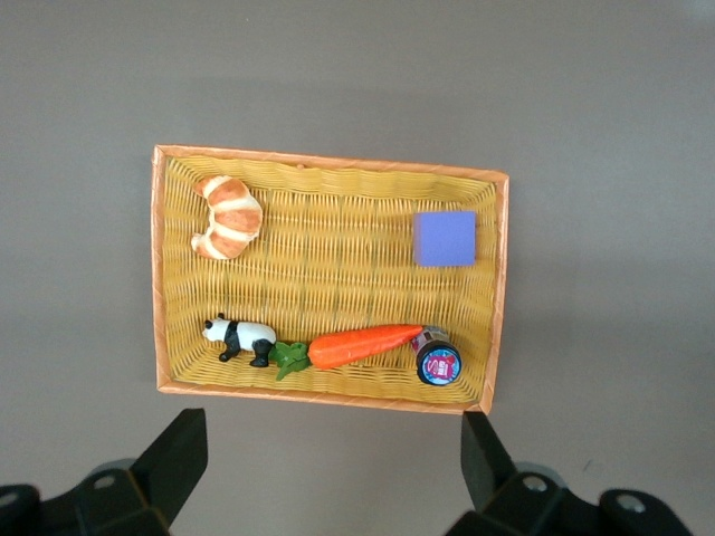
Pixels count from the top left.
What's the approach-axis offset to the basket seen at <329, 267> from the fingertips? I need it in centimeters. 38.7 cm
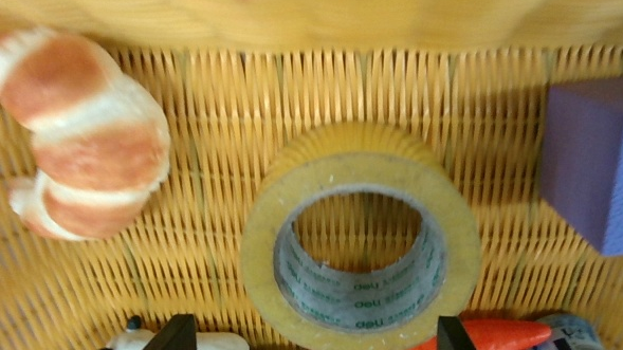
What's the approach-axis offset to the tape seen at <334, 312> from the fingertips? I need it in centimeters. 5.1 cm
